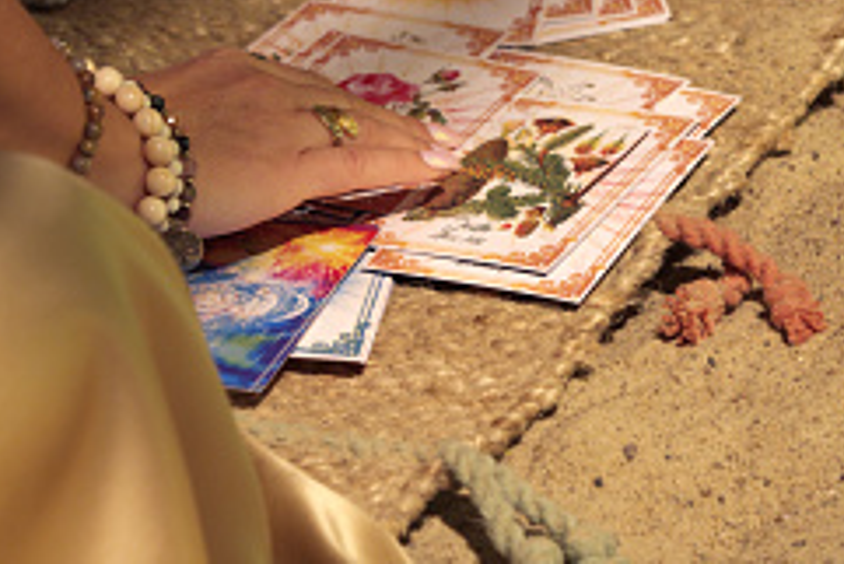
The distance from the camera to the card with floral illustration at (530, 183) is 91.8 cm.
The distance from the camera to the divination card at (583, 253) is 88.4 cm.
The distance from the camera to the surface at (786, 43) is 99.6 cm.
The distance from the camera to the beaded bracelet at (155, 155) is 82.2 cm.
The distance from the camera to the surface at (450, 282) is 88.1 cm.
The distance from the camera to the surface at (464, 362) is 85.2 cm.
